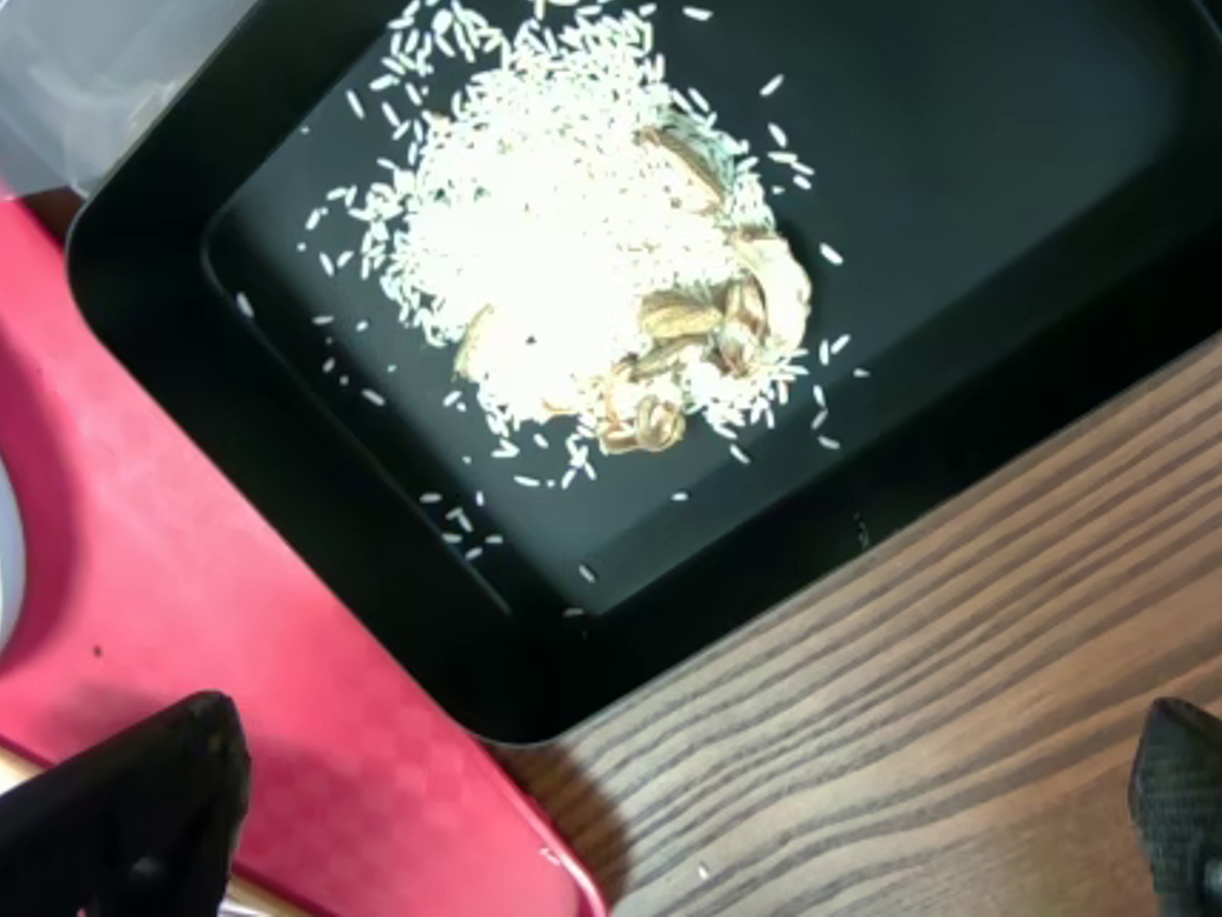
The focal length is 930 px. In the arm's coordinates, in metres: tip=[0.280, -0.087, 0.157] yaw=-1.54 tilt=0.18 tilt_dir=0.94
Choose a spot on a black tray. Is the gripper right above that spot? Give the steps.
Black tray: at (1092, 104)
Where the gripper would land: (778, 346)
Gap right in the picture ~ 0.072 m
Gap up in the picture ~ 0.062 m
Picture right, in the arm's axes = (cos(yaw), sin(yaw)) = (cos(-1.54), sin(-1.54)) = (0.031, -1.000)
Picture up, in the arm's axes = (-sin(yaw), cos(yaw)) = (1.000, 0.031)
Move = gap right * picture right + gap up * picture up = 0.072 * (0.031, -1.000) + 0.062 * (1.000, 0.031) = (0.064, -0.070) m
New position = tip + move = (0.280, -0.087) + (0.064, -0.070) = (0.344, -0.157) m
Length of the move = sqrt(0.064**2 + (-0.070)**2) = 0.095 m
Lined up (within 0.02 m)? 0.095 >= 0.02, so no
